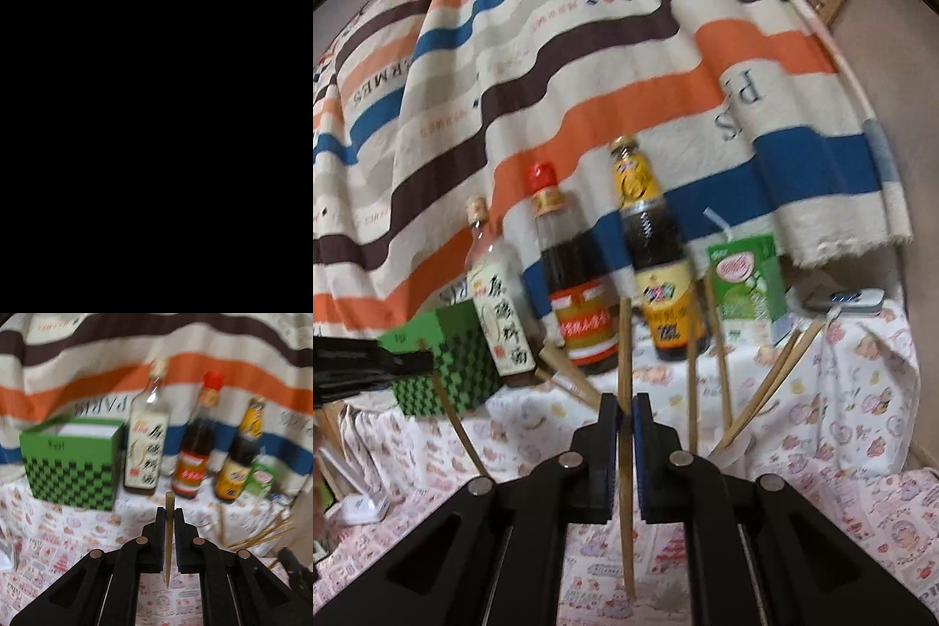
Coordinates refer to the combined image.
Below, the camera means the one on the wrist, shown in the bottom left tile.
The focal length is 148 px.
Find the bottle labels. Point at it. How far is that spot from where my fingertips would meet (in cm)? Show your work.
Where the fingertips would meet: at (167, 512), depth ≈ 13.1 cm
Bottle labels: at (145, 451), depth ≈ 24.0 cm
Ahead = object depth − fingertip depth = 24.0 − 13.1 = 10.9 cm
Right of the fingertips ≈ -3.6 cm
Down from the fingertips ≈ -7.1 cm
Distance = √(ahead² + right² + down²) = √(10.9² + (-3.6)² + (-7.1)²) = 13.5 cm
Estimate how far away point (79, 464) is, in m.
0.177
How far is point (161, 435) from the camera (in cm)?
23.1
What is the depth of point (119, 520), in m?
0.268
